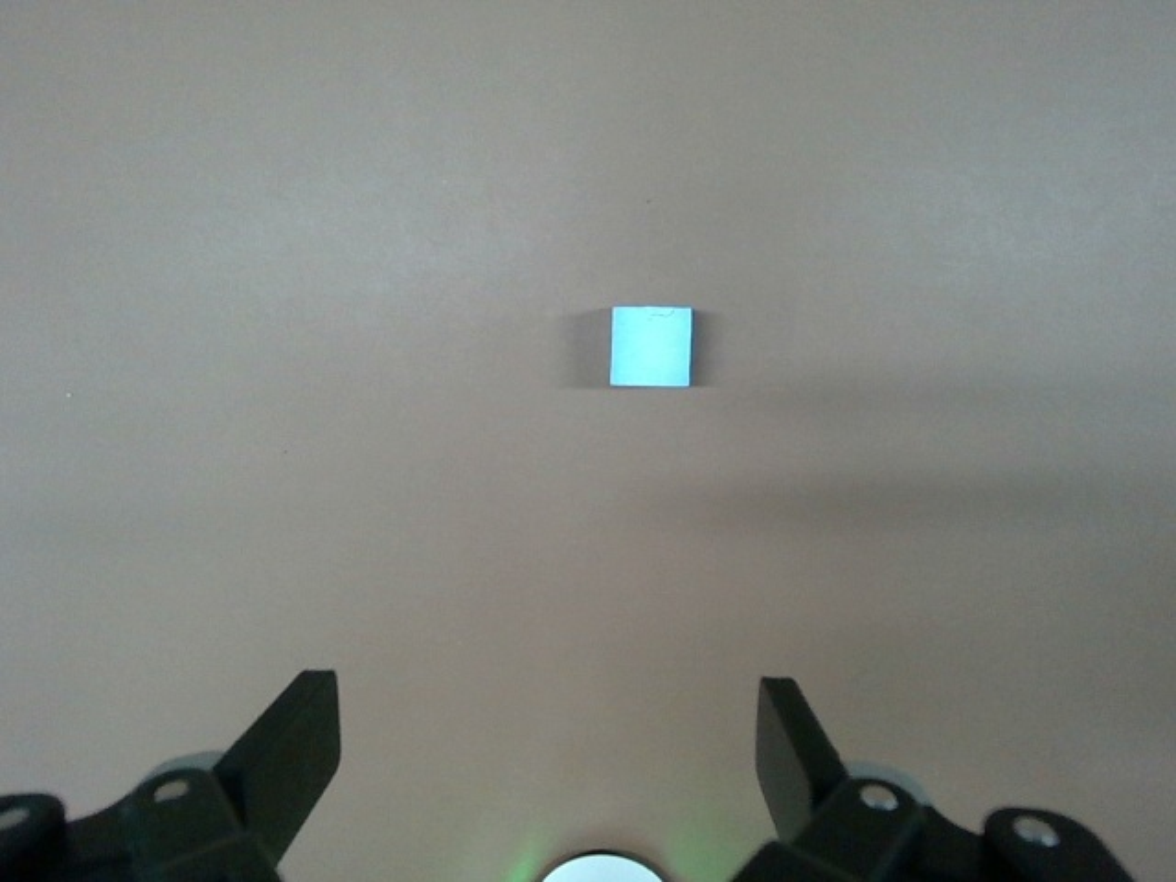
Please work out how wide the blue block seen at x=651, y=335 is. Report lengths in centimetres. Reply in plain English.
The real-world width of the blue block seen at x=651, y=335 is close to 6.0 centimetres.
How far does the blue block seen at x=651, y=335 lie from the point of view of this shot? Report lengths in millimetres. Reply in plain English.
Relative to the camera, the blue block seen at x=651, y=335 sits at a depth of 536 millimetres.
